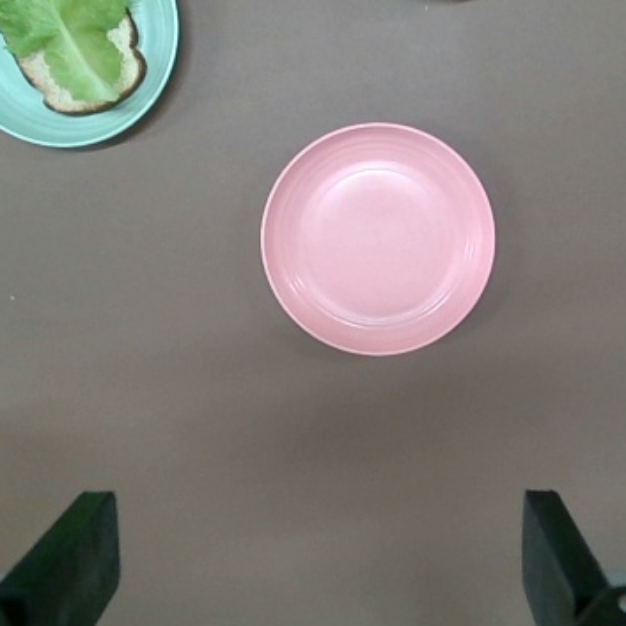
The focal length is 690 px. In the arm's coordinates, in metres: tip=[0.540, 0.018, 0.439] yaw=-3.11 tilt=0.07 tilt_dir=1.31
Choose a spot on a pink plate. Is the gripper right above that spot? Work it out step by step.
Pink plate: at (378, 226)
Where the gripper would land: (364, 241)
Offset right in the picture ≈ 0.013 m
Offset up in the picture ≈ 0.013 m
Picture right, in the arm's axes = (cos(yaw), sin(yaw)) = (cos(-3.11), sin(-3.11)) = (-1.000, -0.032)
Picture up, in the arm's axes = (-sin(yaw), cos(yaw)) = (0.032, -1.000)
Move = offset right * picture right + offset up * picture up = 0.013 * (-1.000, -0.032) + 0.013 * (0.032, -1.000) = (-0.013, -0.013) m
Target = tip + move = (0.540, 0.018) + (-0.013, -0.013) = (0.527, 0.005) m
Distance to move = sqrt((-0.013)^2 + (-0.013)^2) = 0.018 m
Lined up (within 0.02 m)? 0.018 < 0.02, so yes
